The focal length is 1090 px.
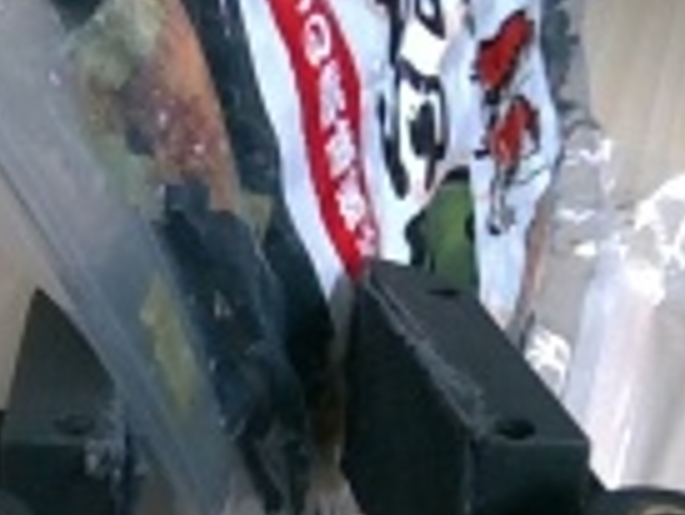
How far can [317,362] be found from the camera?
11.4cm

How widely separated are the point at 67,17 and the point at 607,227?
18.7 cm

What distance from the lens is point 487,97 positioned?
0.176 meters

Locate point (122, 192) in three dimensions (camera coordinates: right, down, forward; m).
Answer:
(-0.018, -0.005, 0.087)

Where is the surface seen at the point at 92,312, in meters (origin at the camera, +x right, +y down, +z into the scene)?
(-0.020, 0.004, 0.085)

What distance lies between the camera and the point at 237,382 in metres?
0.099

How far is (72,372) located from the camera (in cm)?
8.5

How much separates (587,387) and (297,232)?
0.431 ft

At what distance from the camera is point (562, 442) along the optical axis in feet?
0.259

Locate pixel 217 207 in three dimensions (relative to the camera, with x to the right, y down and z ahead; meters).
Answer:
(-0.011, -0.004, 0.095)

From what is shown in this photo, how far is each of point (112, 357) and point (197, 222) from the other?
0.014m

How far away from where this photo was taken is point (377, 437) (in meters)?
0.099

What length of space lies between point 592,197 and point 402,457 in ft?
0.569

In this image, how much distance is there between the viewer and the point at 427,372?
8.8 centimetres

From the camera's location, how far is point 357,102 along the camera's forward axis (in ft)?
0.403

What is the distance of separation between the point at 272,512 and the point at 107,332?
0.099ft

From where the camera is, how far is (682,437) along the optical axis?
0.229m
